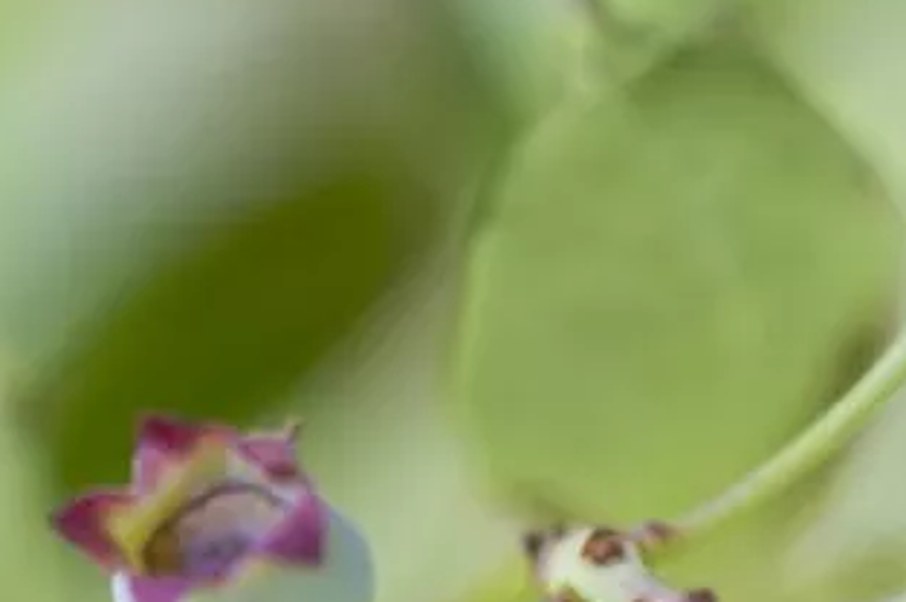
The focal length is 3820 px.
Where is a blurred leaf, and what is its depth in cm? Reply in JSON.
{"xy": [667, 285], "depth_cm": 17.4}
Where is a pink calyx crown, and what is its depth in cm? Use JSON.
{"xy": [198, 510], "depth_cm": 12.9}
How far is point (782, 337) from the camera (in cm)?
17.4
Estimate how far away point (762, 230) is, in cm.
17.2
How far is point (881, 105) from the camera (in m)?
0.205
